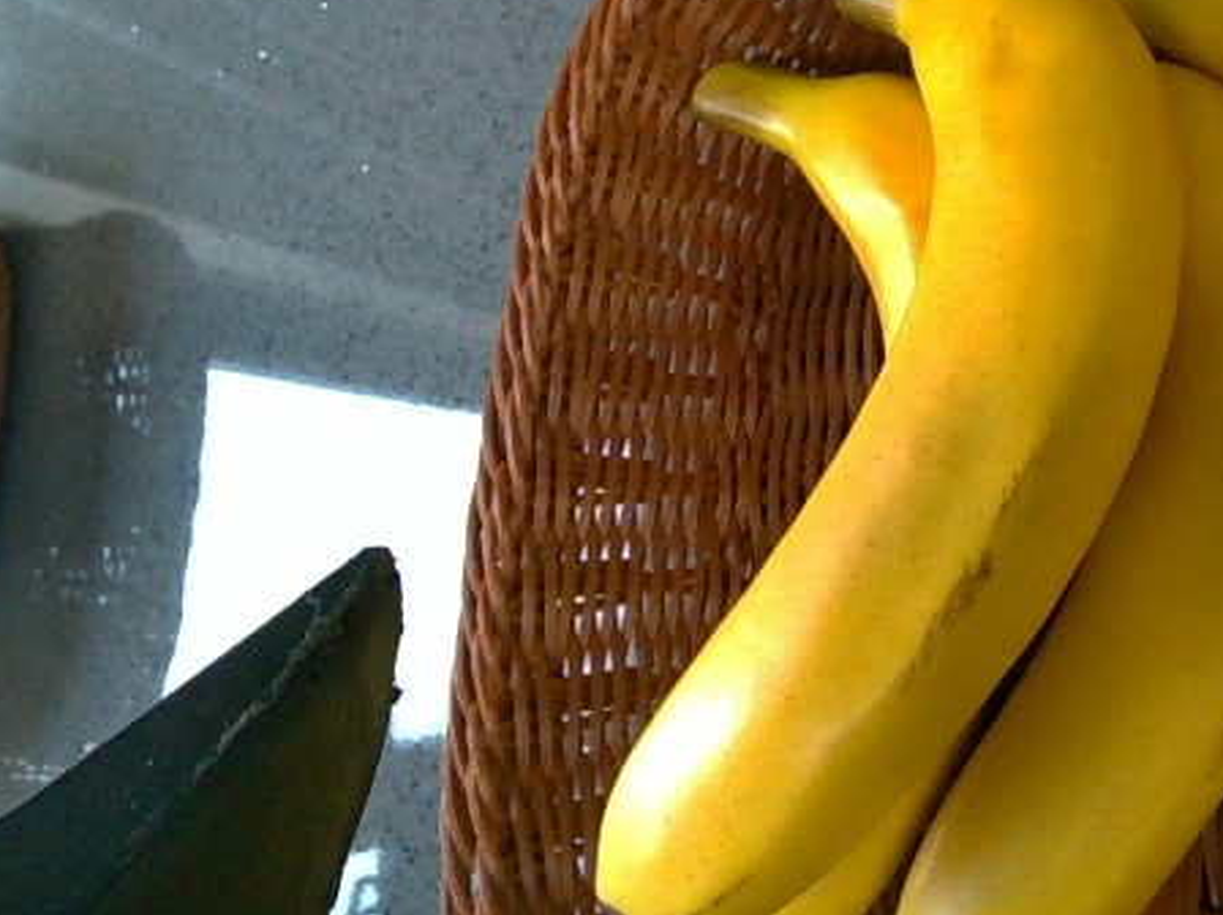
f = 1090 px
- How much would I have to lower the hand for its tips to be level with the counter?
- 0.146 m
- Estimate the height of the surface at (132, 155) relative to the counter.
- 0.000 m
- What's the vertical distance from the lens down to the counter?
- 0.238 m
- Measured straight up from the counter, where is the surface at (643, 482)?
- 0.036 m
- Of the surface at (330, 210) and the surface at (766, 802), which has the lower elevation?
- The surface at (330, 210)
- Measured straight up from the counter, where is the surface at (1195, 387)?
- 0.055 m
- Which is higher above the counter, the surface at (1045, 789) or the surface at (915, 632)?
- The surface at (915, 632)
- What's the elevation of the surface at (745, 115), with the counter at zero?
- 0.050 m
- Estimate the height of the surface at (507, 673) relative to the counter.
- 0.061 m
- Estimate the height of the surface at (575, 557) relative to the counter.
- 0.049 m
